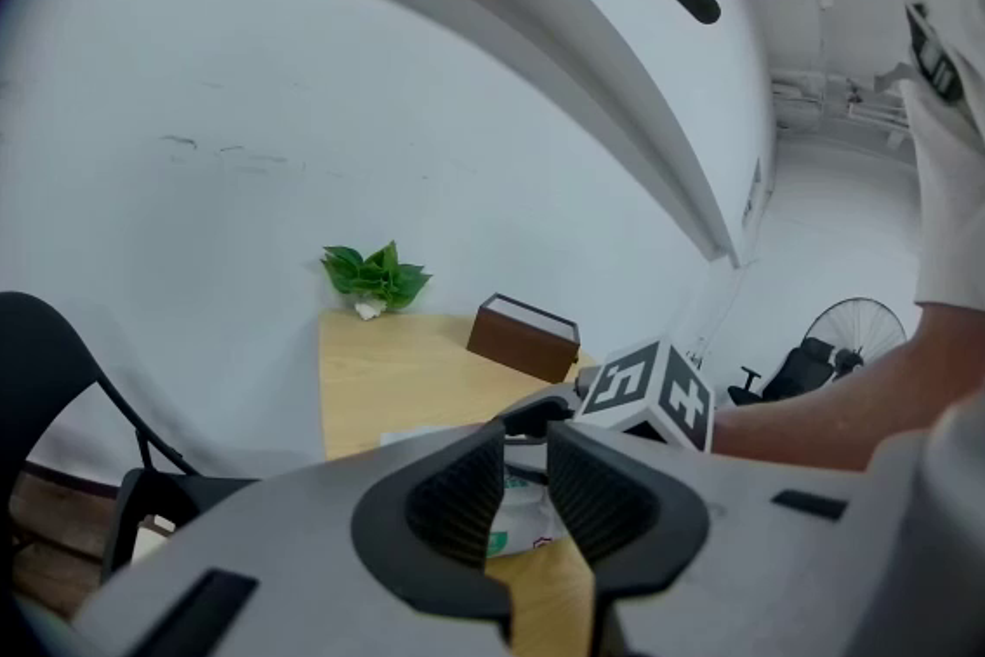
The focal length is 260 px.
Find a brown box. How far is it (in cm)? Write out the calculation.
Location: (516, 336)
Endpoints: (476, 319), (575, 357)
Size in the image = √((575 - 476)² + (357 - 319)²) = 106 px
Actual size ≈ 20.2 cm
Depth = focal length · actual size / size in the image = 260 · 20.2 / 106 = 49.5 cm
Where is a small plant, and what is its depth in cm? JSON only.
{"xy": [377, 282], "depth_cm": 43.8}
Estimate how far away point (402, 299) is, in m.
0.522
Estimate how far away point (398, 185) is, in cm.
46.9
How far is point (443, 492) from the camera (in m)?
0.069
